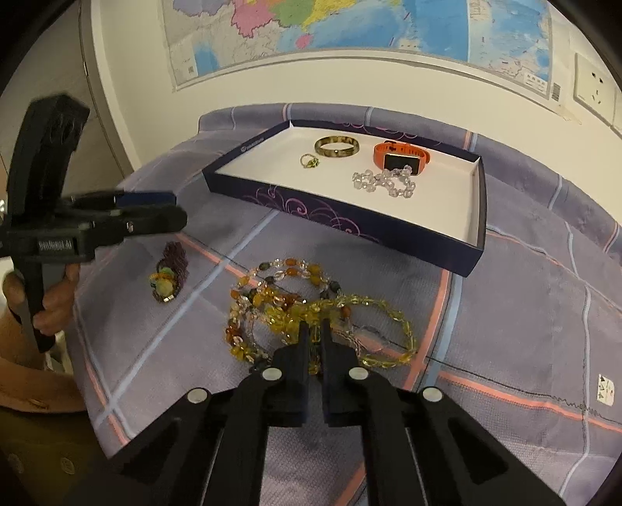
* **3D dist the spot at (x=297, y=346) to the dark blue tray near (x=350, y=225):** 12.0 cm
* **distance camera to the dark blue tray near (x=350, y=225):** 18.9 cm
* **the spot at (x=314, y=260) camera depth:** 18.3 cm
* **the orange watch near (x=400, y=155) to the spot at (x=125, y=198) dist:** 28.3 cm
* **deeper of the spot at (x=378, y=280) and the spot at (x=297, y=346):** The spot at (x=378, y=280)
